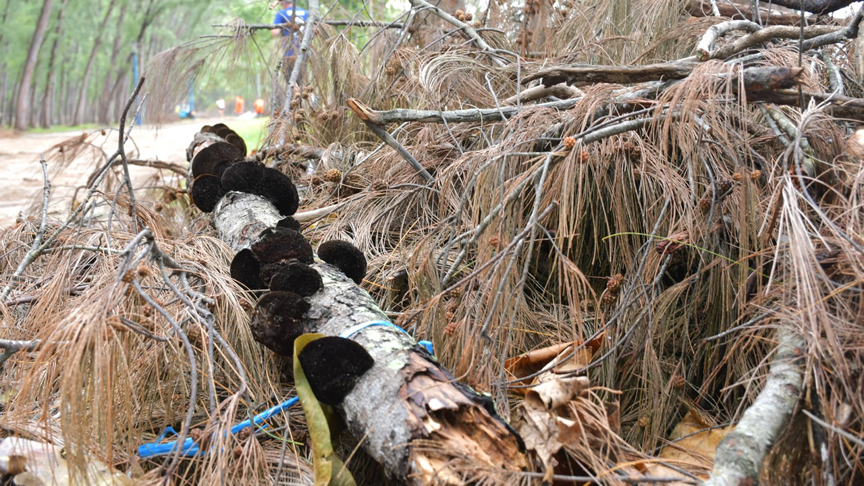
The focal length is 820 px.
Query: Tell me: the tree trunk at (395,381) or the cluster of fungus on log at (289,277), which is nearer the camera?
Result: The tree trunk.
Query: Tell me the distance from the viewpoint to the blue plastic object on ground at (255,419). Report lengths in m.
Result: ~1.267 metres.
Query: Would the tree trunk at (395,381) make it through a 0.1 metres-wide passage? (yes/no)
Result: No.
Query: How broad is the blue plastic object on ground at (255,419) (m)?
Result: ~0.021 metres.
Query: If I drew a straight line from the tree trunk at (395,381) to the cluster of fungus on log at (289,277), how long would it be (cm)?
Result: ~29.7 centimetres.
